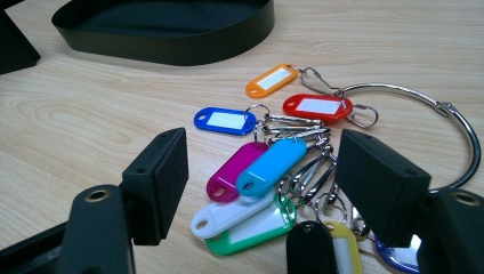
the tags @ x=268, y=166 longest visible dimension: 4.7 centimeters.
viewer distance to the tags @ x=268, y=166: 13.5 centimeters.
